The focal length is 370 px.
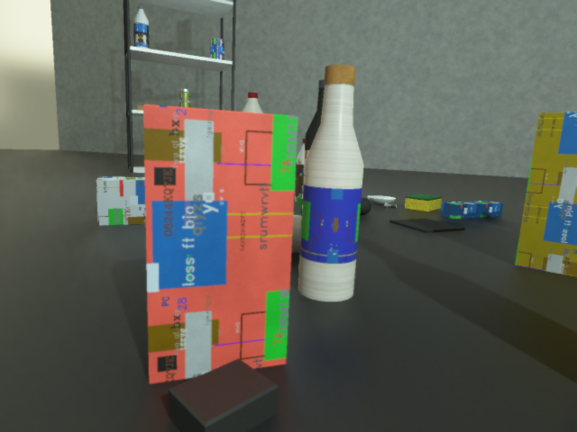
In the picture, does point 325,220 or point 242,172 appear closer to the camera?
point 242,172

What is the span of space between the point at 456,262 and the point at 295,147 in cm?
40.3

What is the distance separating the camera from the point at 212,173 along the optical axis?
0.223 m

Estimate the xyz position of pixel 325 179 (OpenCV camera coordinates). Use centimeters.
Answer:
(3.6, -3.5, 35.8)

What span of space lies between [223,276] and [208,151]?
0.079 meters

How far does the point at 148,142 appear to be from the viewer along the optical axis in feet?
0.685

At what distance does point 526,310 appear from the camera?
0.378m

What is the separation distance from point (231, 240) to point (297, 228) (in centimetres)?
29.3

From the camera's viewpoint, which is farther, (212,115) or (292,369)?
(292,369)

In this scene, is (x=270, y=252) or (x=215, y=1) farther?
(x=215, y=1)

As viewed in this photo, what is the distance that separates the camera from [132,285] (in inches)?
15.57

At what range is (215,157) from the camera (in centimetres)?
22.2

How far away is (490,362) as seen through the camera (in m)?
0.279

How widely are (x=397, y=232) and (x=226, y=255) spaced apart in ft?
1.812

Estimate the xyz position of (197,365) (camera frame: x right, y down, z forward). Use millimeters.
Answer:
(-59, 97, 242)

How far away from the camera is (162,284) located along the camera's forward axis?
0.741 ft

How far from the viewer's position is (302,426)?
0.206m
